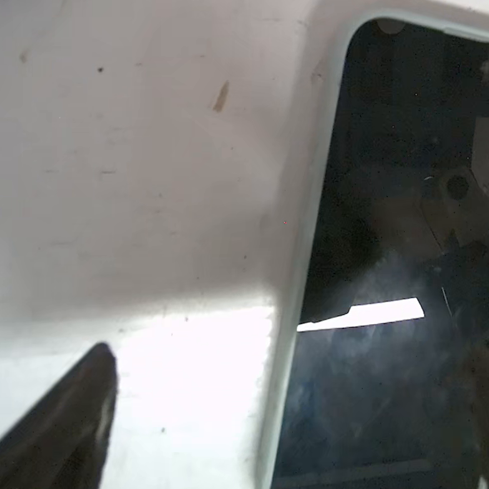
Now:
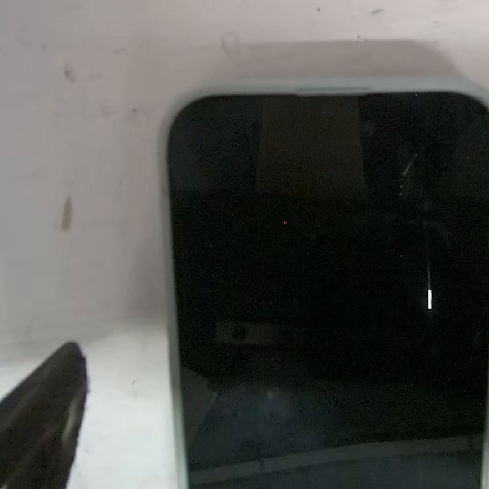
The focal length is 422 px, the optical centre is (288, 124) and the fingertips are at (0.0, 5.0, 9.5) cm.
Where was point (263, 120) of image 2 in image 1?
[394, 55]
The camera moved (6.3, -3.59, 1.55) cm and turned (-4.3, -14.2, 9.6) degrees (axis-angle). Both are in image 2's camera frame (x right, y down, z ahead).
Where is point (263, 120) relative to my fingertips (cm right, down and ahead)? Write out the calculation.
In image 1: (394, 55)
Lens distortion: small
Without the rotation = (394, 55) rotated by (4.3, 14.2, -9.6) degrees = (500, -15)
Parallax in x = 500 − 263 = 237 px
Pixels from centre = 500 − 288 = 212 px
Depth = (focal length × move right − pixels from centre × move ahead) / parallax = (422 × 6.3 − 212 × 1.55) / 237 = (2658.6 − 328.6) / 237 = 2330 / 237 = 9.8 cm
Right of the camera = (x − centre x) × depth / focal length = (263 − 288) × 9.8 / 422 = -0.6 cm
Down from the camera = (y − centre y) × depth / focal length = (120 − 124) × 9.8 / 422 = -0.1 cm
From the fingertips = (right, down, depth) − fingertips = (-0.6, -0.1, 9.8) − (0.0, 5.0, 9.5) = (-0.6, -5.1, 0.3) cm
Would closing now pinch that exact spot? no
